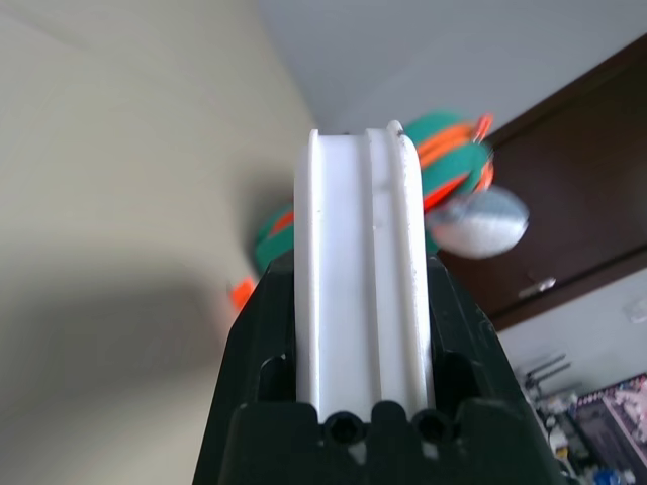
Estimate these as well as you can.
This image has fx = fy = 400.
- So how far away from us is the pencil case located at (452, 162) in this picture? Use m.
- 0.381 m
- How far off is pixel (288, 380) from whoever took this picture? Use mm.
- 80 mm
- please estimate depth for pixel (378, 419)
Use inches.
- 2.5 in
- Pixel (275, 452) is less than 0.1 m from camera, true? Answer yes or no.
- yes
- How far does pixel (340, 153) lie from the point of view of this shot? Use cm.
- 9.3 cm
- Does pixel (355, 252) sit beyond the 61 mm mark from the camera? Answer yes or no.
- yes
